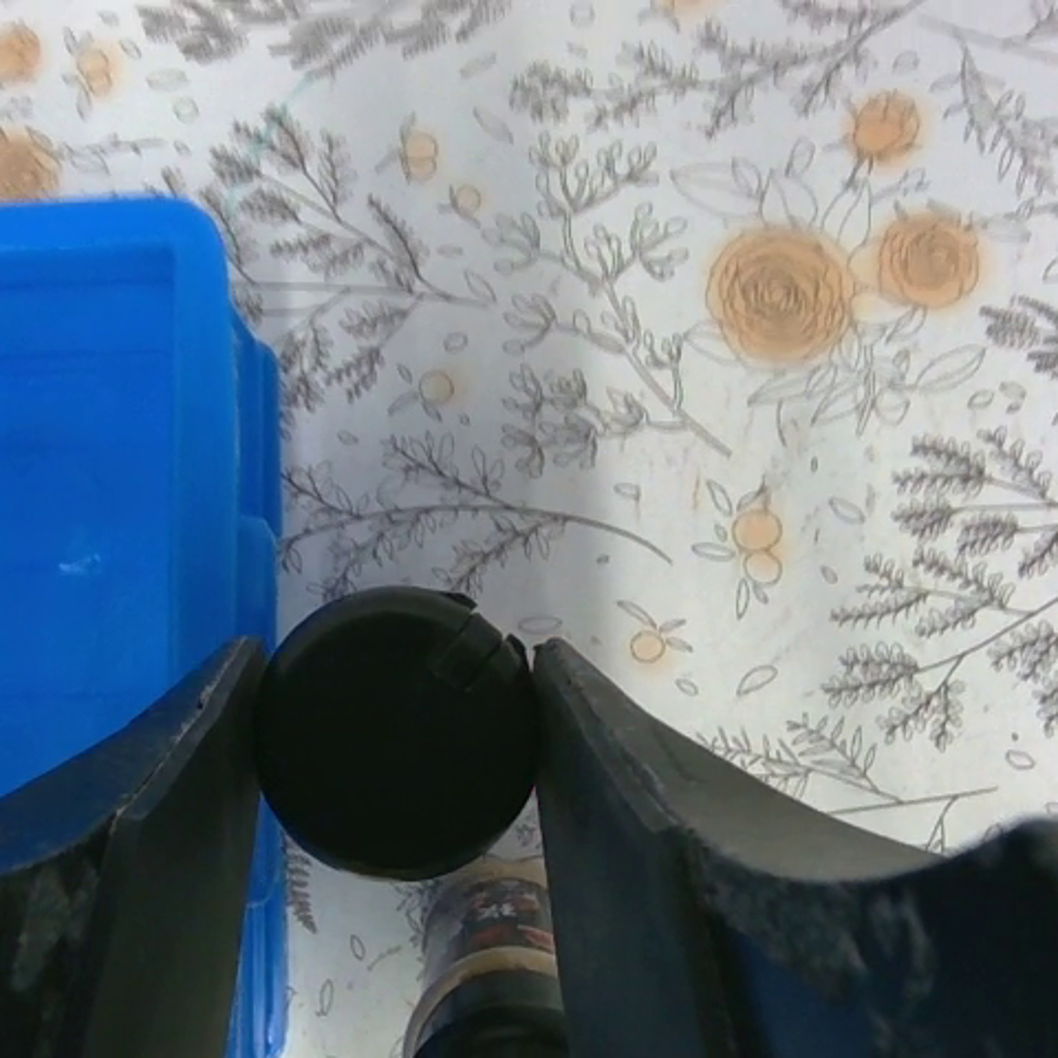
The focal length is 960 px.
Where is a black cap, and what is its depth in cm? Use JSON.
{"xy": [397, 704], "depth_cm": 13.2}
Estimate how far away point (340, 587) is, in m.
0.259
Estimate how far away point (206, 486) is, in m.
0.179
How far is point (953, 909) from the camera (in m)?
0.039
